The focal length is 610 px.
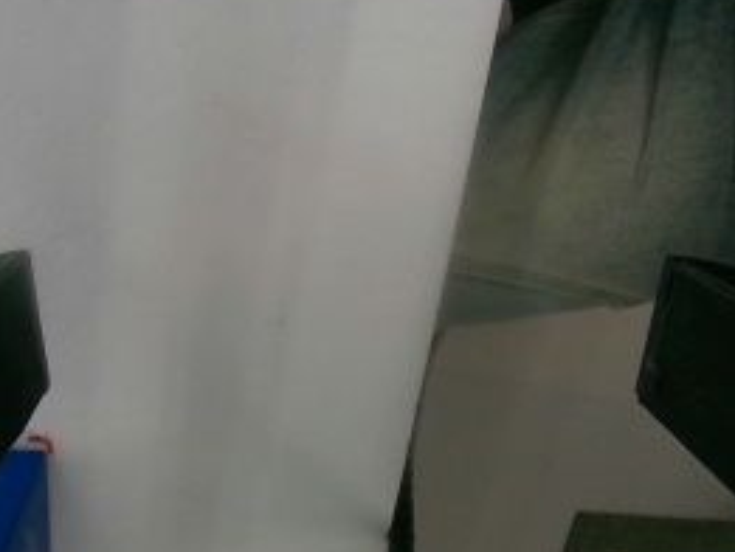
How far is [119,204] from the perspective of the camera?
7.69 inches

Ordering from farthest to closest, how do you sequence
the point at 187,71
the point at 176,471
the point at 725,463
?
the point at 176,471, the point at 187,71, the point at 725,463

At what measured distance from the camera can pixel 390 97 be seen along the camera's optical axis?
0.205 metres

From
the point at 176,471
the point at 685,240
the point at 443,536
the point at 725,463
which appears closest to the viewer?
the point at 725,463

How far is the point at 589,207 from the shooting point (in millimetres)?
352

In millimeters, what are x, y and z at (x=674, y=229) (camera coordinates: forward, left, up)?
(362, -167, 26)

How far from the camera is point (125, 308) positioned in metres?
0.208

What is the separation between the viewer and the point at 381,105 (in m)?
0.205

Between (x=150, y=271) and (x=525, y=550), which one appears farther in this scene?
(x=525, y=550)

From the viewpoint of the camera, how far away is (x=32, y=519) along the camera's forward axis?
205 mm

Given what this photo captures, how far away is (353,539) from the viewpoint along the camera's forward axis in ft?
0.879

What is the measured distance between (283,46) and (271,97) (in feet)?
0.053

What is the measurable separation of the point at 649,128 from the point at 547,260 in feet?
0.285

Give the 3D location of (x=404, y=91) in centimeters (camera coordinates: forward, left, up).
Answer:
(20.5, -1.2, 6.2)

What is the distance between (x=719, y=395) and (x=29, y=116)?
0.189 m

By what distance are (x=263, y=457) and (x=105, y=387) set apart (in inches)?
2.69

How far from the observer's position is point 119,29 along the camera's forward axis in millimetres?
177

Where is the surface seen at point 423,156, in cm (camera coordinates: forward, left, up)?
(21.5, -1.9, 4.1)

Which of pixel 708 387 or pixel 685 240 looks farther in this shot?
pixel 685 240

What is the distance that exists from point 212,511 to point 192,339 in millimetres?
78

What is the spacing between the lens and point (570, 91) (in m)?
0.352

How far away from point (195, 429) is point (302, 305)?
0.214 ft

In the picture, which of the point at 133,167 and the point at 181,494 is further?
the point at 181,494
